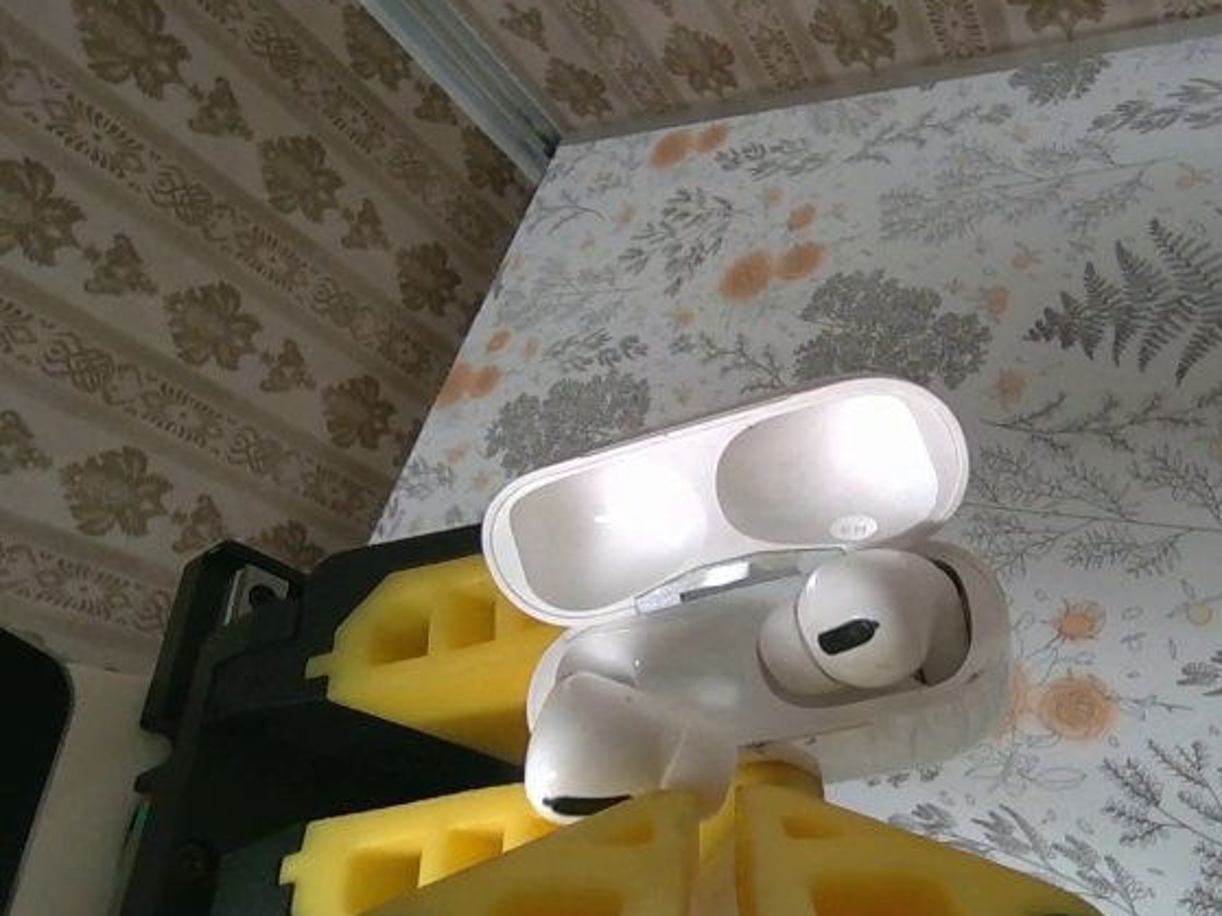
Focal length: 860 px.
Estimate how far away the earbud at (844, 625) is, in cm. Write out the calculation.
Real size ≈ 2.4 cm
Edges: (760, 646), (960, 598)
Apparent size = √((960 − 760)² + (646 − 598)²) = 206 px
Depth = focal length × real size / apparent size = 860 × 2.4 / 206 = 10.0 cm
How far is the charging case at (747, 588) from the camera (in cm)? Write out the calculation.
Real size ≈ 4.1 cm
Edges: (705, 419), (788, 752)
Apparent size = √((788 − 705)² + (752 − 419)²) = 343 px
Depth = focal length × real size / apparent size = 860 × 4.1 / 343 = 10.3 cm
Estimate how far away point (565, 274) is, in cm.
70.4
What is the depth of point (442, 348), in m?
0.810
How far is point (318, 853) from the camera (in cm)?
10.9
